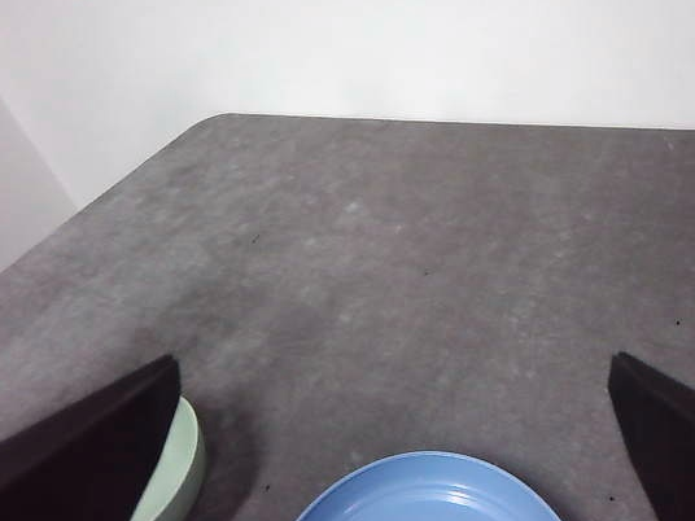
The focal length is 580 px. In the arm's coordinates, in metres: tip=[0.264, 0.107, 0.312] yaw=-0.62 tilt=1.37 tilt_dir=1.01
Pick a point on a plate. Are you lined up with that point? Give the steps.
Plate: pixel (428, 506)
Going straight down, the gripper lands: below the picture
Error right in the picture: about -0.057 m
Error up in the picture: about 0.154 m
Picture right, in the arm's axes = (cos(yaw), sin(yaw)) = (cos(-0.62), sin(-0.62)) = (0.814, -0.581)
Picture up, in the arm's axes = (-sin(yaw), cos(yaw)) = (0.581, 0.814)
Move = error right * picture right + error up * picture up = -0.057 * (0.814, -0.581) + 0.154 * (0.581, 0.814) = (0.043, 0.158) m
Target = tip + move = (0.264, 0.107) + (0.043, 0.158) = (0.307, 0.265) m
Length of the move = sqrt(0.043^2 + 0.158^2) = 0.164 m
Lined up (within 0.02 m)? 0.164 >= 0.02, so no
